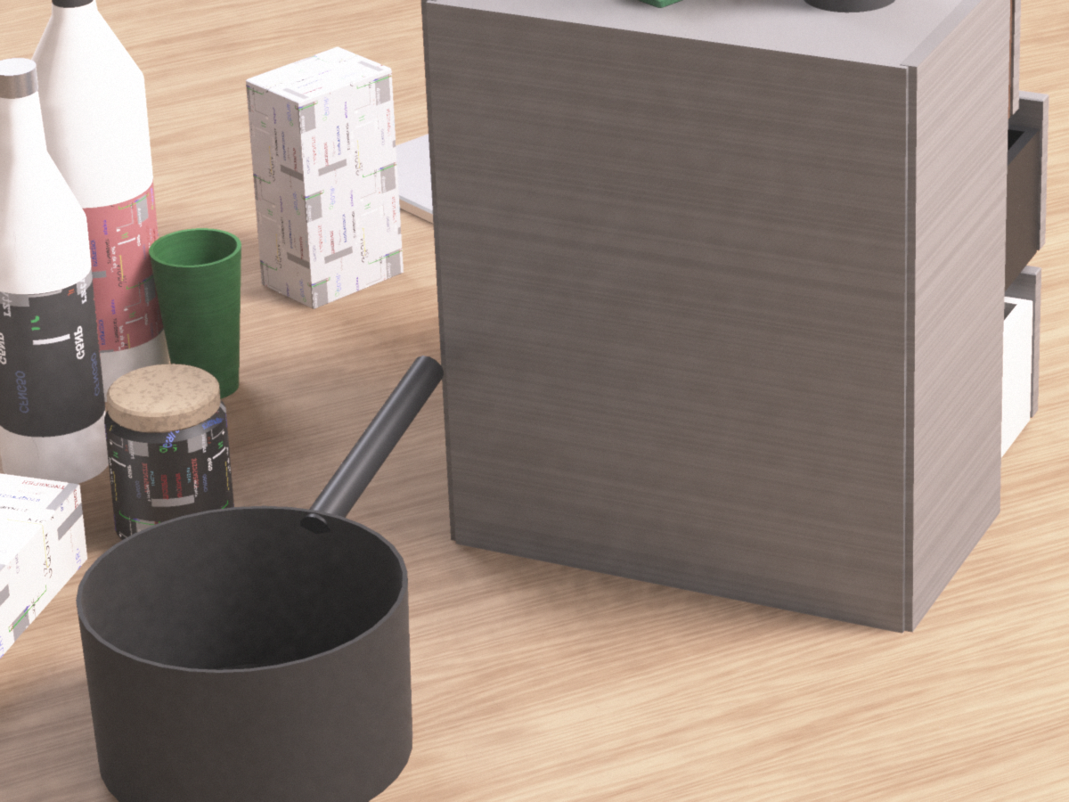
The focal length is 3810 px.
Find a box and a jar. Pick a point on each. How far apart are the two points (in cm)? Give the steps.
Box: at (325, 176), depth ~ 286.3 cm
Jar: at (166, 446), depth ~ 252.5 cm
Gap across the image ~ 21.7 cm
Depth gap = 286.3 - 252.5 = 33.8 cm
Total distance = sqrt(gap across the image**2 + depth gap**2) = sqrt(21.7**2 + 33.8**2) = 40.2 cm
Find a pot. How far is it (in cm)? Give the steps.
Location: (254, 618)
Edges: (93, 563), (407, 590)
Span in the image = sqrt((407 - 93)**2 + (590 - 563)**2) = 315 px
Physical span ~ 20.0 cm
Depth = focal length * physical span / span in the image = 3810 * 20.0 / 315 = 241.9 cm
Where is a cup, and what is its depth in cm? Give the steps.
Location: (200, 300)
Edges: (161, 313), (240, 313)
Span in the image = 240 - 161 = 79 px
Physical span ~ 5.6 cm
Depth = focal length * physical span / span in the image = 3810 * 5.6 / 79 = 270.1 cm
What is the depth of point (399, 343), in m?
2.84
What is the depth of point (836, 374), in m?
2.38
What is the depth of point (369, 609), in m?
2.38
